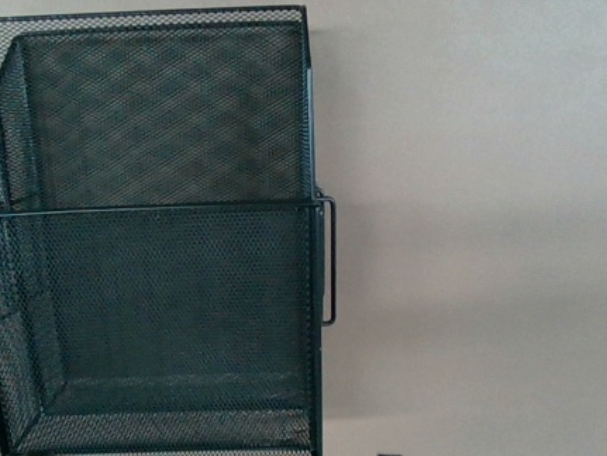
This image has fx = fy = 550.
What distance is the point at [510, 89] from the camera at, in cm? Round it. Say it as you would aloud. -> Fifty centimetres.
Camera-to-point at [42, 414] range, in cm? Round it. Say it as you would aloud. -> Forty-five centimetres.
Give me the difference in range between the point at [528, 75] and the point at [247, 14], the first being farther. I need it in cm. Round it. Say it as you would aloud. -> Seven centimetres.
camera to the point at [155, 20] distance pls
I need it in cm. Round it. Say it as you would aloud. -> Forty-four centimetres.
